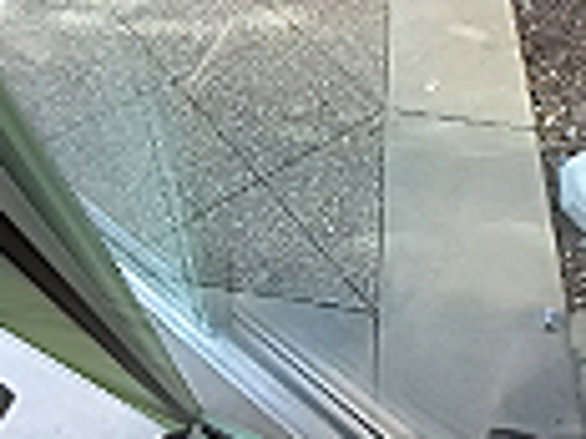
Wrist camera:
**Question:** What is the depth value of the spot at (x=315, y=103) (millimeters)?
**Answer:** Estimated at 1560 millimeters.

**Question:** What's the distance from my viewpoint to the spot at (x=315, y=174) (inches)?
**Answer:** Maybe 56.0 inches.

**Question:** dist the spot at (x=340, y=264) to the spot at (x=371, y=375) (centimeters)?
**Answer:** Looks like 30.5 centimeters.

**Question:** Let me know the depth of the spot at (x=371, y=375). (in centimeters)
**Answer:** Approximately 109.8 centimeters.

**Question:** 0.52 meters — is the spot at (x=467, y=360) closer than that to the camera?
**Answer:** No.

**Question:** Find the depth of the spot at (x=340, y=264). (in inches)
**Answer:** The spot at (x=340, y=264) sits about 49.6 inches away.

